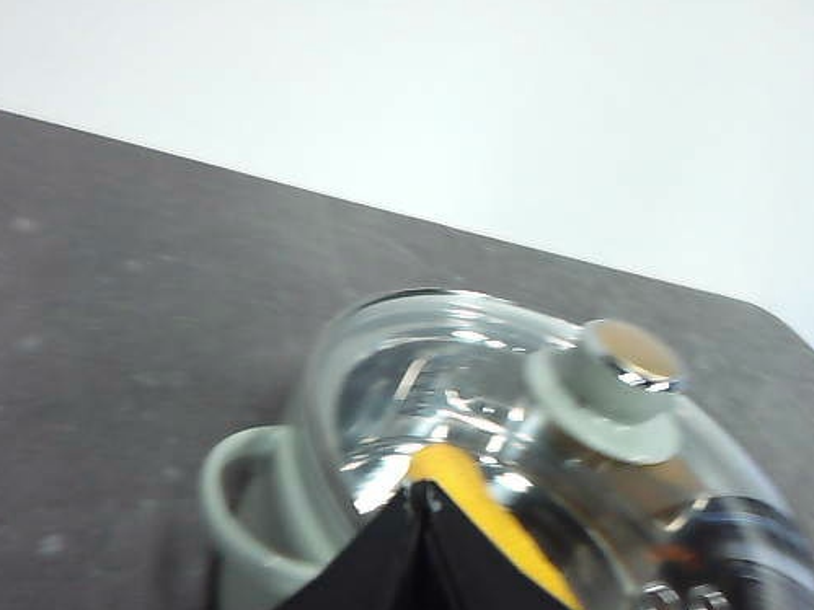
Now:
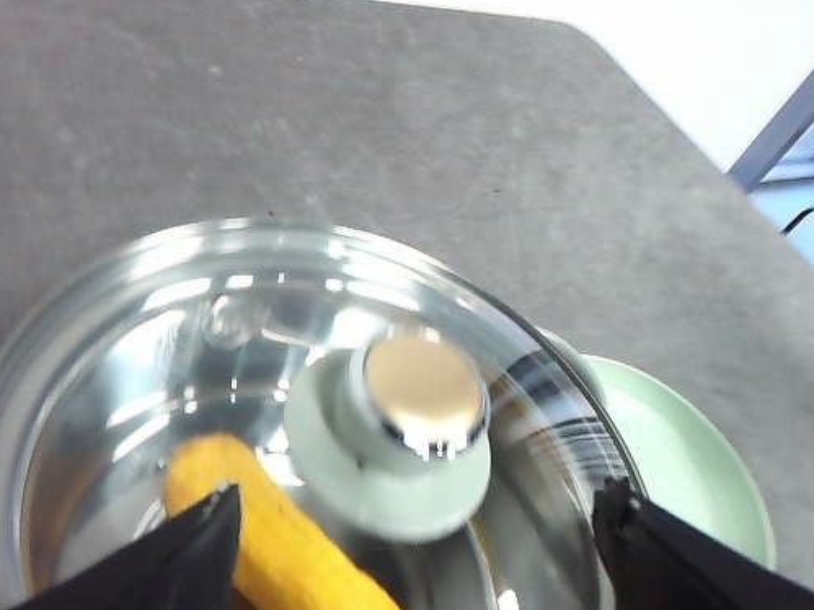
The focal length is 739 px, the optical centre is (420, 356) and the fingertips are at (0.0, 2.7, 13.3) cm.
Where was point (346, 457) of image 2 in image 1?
[571, 399]
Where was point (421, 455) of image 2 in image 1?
[633, 388]
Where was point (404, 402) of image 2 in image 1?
[623, 356]
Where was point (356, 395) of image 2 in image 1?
[588, 345]
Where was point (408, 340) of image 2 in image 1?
[628, 332]
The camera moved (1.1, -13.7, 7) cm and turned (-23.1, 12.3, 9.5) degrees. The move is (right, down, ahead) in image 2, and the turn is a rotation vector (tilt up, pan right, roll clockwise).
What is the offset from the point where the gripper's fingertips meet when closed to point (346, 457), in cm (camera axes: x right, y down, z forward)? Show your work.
Same point in image 1: (571, 399)
Lens distortion: small
Without the rotation = (571, 399) rotated by (23.1, -12.3, -9.5) degrees = (393, 79)
Shift in y = 79 - 457 = -378 px
Pixels from centre = 79 - 356 = -277 px
Depth = (focal length * move down - pixels from centre * move ahead) / shift = (739 * (-13.7) - (-277) * 7) / (-378) = (-10124.3 - (-1939)) / (-378) = -8185.3 / (-378) = 21.7 cm
Right of the camera = (x - centre x) * depth / focal length = (346 - 420) * 21.7 / 739 = -2.2 cm
Down from the camera = (y - centre y) * depth / focal length = (457 - 356) * 21.7 / 739 = 3.0 cm
Offset = (right, down, depth) - fingertips = (-2.2, 3.0, 21.7) - (0.0, 2.7, 13.3) = (-2.2, 0.3, 8.4) cm
Between the fingers? no
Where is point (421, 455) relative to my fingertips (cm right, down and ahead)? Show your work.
Same point in image 1: (633, 388)
Lens distortion: small
Without the rotation = (633, 388) rotated by (23.1, -12.3, -9.5) degrees = (454, 58)
Shift in y = 58 - 455 = -397 px
Pixels from centre = 58 - 356 = -298 px
Depth = (focal length * move down - pixels from centre * move ahead) / shift = (739 * (-13.7) - (-298) * 7) / (-397) = (-10124.3 - (-2086)) / (-397) = -8038.3 / (-397) = 20.2 cm
Right of the camera = (x - centre x) * depth / focal length = (421 - 420) * 20.2 / 739 = 0.0 cm
Down from the camera = (y - centre y) * depth / focal length = (455 - 356) * 20.2 / 739 = 2.7 cm
Offset = (right, down, depth) - fingertips = (0.0, 2.7, 20.2) - (0.0, 2.7, 13.3) = (0.0, 0.0, 6.9) cm
Between the fingers? no
